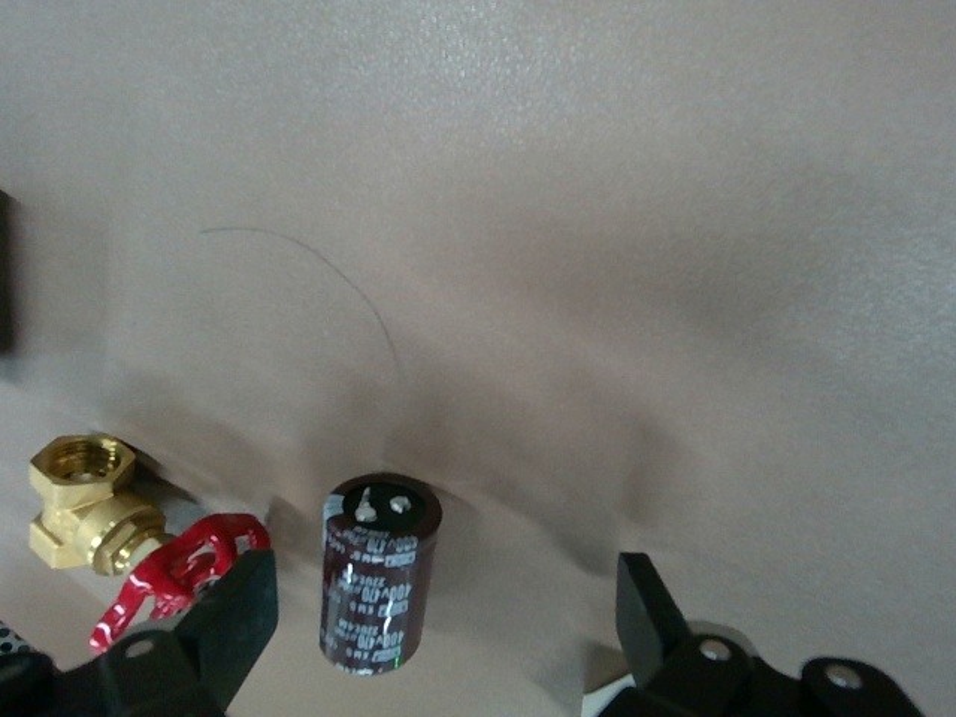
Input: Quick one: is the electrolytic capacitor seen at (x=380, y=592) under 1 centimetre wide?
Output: no
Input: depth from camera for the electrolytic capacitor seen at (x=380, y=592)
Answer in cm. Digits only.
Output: 14.2
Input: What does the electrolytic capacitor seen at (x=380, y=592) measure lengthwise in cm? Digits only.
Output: 5.3
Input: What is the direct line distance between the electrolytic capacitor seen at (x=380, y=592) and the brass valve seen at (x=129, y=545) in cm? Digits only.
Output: 8.1
